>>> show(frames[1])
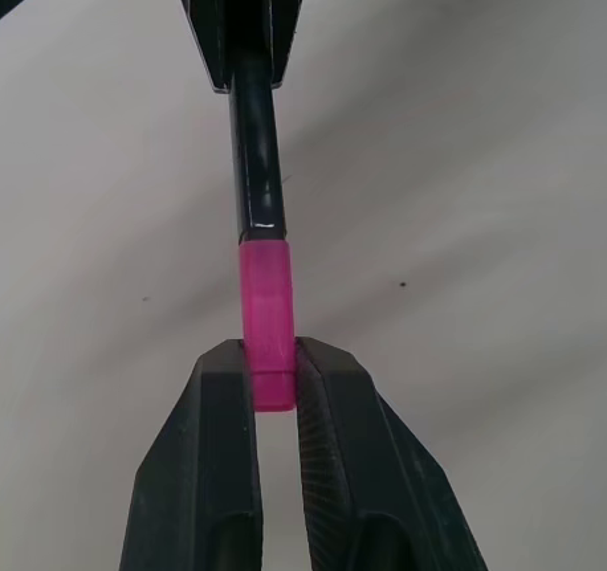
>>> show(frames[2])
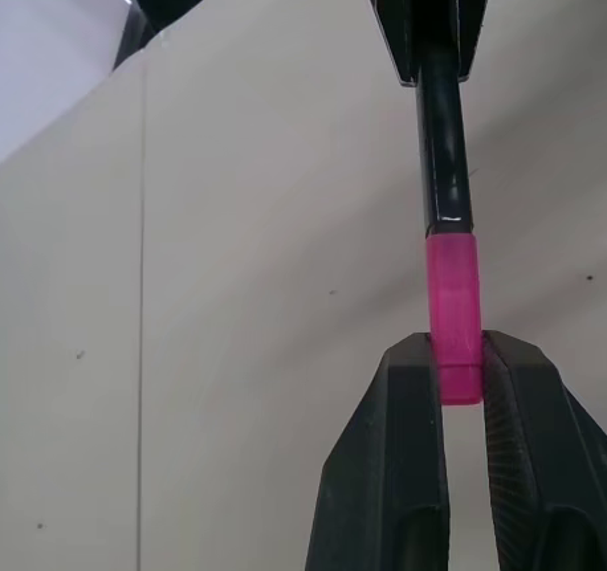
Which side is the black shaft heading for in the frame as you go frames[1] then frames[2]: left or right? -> right
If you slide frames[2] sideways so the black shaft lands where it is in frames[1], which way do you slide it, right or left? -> left
